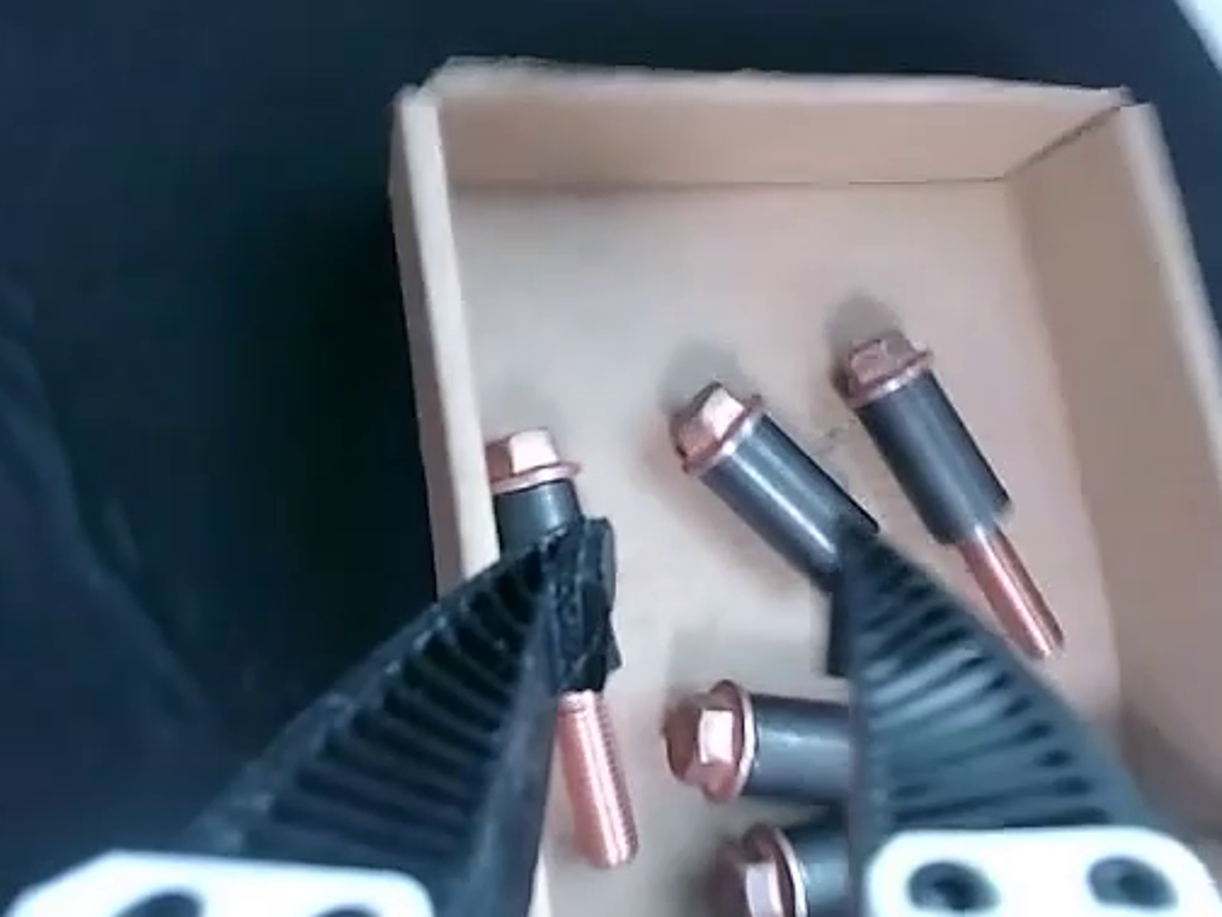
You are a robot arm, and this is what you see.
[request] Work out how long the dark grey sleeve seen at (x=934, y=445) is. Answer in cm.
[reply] 3.6
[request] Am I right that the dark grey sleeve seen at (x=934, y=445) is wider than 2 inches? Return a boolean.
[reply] false
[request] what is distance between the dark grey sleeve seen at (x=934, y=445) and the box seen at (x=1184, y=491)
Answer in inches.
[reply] 2.1
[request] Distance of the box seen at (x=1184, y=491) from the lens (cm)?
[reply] 24.0
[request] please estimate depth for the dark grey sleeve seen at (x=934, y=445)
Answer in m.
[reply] 0.241
